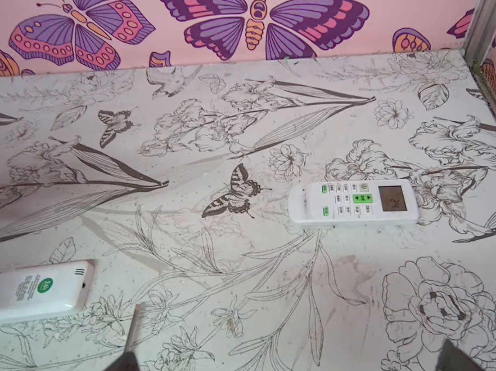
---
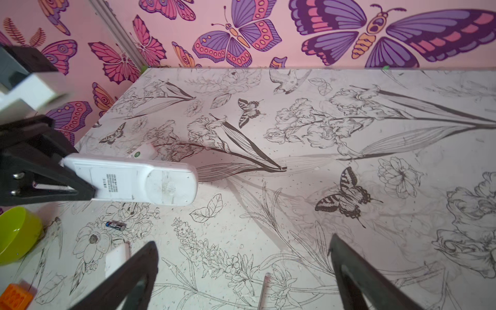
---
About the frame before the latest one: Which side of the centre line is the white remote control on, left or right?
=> right
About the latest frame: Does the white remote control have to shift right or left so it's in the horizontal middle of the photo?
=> right
